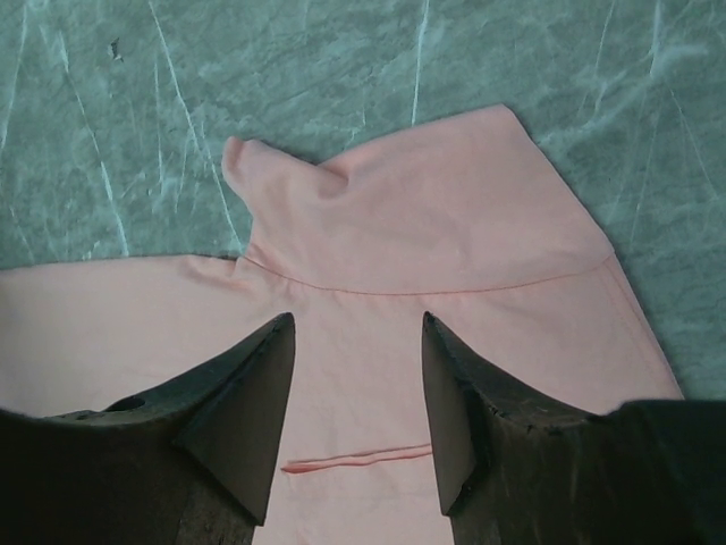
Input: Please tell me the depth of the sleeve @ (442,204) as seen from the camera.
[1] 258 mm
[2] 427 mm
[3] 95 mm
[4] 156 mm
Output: 1
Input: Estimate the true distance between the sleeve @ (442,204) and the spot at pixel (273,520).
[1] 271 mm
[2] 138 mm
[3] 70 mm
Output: 1
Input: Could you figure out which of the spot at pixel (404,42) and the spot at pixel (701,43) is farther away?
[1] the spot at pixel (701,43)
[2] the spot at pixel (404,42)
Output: 2
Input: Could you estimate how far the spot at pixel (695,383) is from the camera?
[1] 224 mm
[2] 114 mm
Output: 1
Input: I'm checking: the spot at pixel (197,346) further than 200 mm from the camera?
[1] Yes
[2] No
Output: 1
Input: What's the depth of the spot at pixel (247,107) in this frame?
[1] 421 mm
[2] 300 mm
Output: 2
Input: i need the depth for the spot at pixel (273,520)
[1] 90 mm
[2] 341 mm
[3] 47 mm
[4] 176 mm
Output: 2
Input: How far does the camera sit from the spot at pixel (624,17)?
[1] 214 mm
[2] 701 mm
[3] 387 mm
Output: 1
